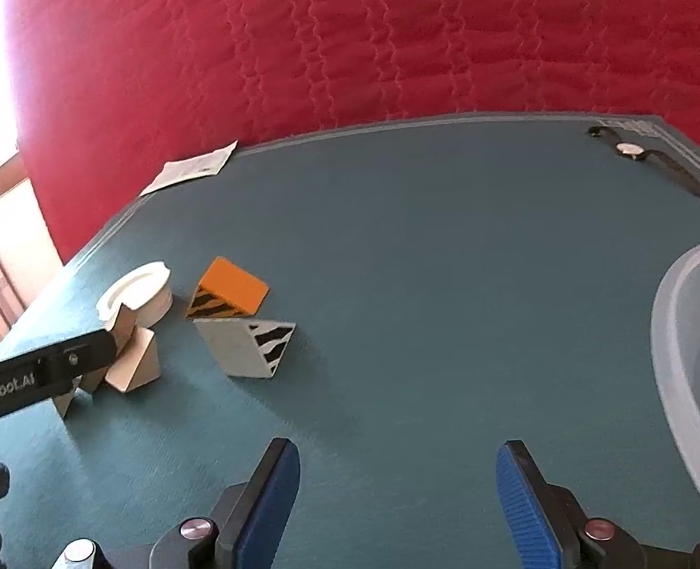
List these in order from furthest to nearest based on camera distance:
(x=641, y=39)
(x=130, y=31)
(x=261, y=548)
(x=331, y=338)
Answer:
1. (x=130, y=31)
2. (x=641, y=39)
3. (x=331, y=338)
4. (x=261, y=548)

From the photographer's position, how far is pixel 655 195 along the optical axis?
0.277 meters

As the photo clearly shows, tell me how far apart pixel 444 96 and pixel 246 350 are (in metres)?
0.480

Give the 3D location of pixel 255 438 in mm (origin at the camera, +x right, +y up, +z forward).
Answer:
(-44, -69, 178)

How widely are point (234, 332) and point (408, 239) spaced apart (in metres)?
0.145

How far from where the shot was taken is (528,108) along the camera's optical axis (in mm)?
512

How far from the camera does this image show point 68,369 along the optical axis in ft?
0.464

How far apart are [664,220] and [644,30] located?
38.3cm

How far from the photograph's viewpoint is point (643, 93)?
0.444 metres

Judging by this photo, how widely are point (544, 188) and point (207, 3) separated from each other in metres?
0.559

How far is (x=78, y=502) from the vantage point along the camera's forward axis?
0.165 meters

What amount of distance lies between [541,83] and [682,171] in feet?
0.898

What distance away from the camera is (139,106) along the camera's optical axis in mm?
619

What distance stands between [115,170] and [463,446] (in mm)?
791

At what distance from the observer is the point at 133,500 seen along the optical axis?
16.1cm

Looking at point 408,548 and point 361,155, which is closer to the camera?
point 408,548

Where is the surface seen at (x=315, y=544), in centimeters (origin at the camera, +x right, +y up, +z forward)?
(-1.5, -9.3, 13.1)

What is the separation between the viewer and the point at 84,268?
418 mm

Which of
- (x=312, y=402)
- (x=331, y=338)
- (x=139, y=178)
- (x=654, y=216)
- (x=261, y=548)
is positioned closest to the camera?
(x=261, y=548)

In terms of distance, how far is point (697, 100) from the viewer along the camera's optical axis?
0.414 metres

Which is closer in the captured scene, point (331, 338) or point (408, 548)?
point (408, 548)

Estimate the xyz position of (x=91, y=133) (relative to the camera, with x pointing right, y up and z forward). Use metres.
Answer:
(-0.502, 0.304, 0.662)

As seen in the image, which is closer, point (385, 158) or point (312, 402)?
point (312, 402)
